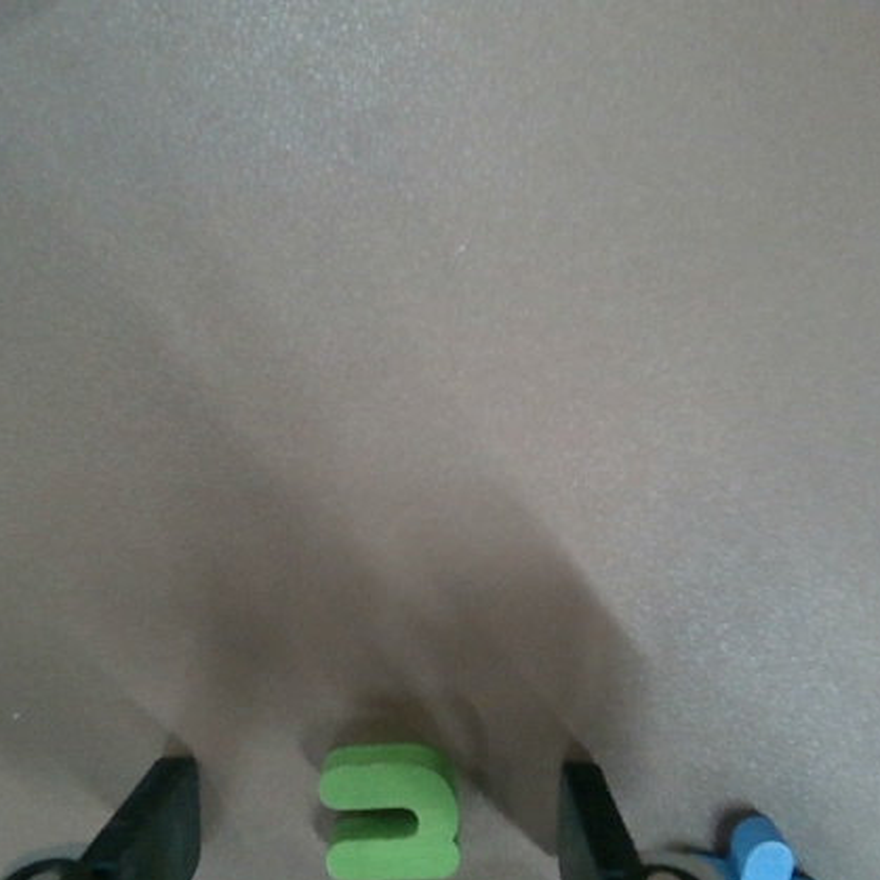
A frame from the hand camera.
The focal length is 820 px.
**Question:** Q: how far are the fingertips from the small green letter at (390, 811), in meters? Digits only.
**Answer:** 0.015

